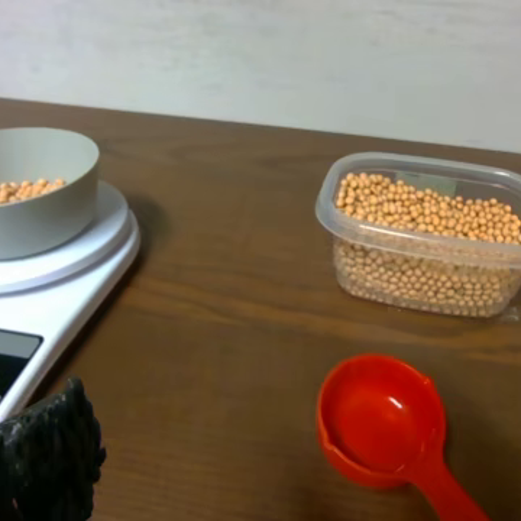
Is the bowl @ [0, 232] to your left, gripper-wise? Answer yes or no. yes
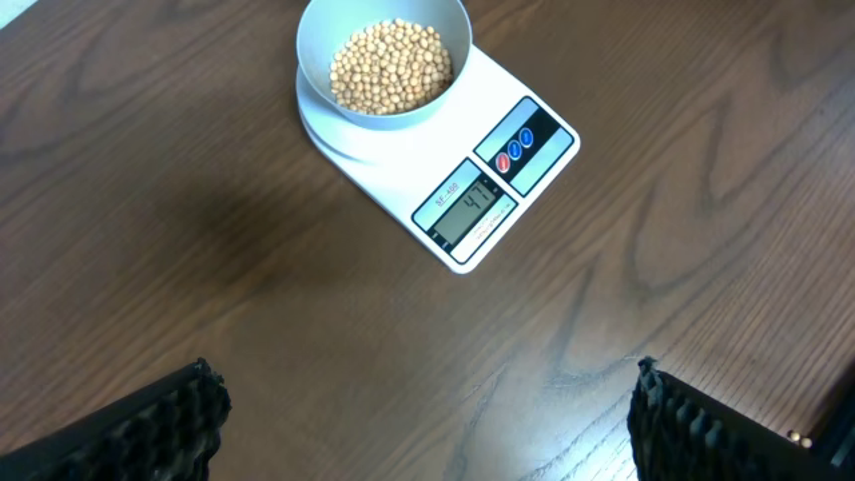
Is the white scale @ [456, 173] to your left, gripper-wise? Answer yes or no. no
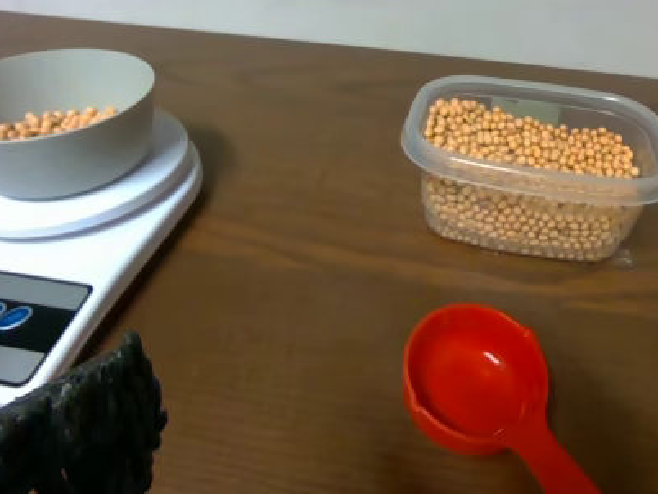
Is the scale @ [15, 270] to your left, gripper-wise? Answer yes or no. yes
